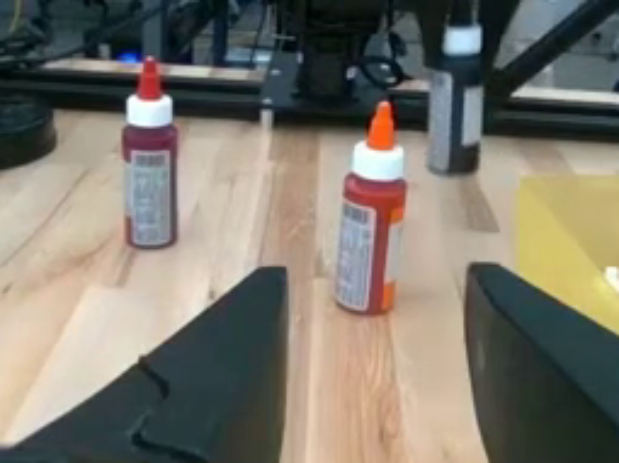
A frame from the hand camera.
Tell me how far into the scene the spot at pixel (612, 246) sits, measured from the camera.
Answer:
Around 503 mm.
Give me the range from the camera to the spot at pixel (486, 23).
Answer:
Around 482 mm.
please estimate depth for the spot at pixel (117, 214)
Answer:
Around 553 mm.
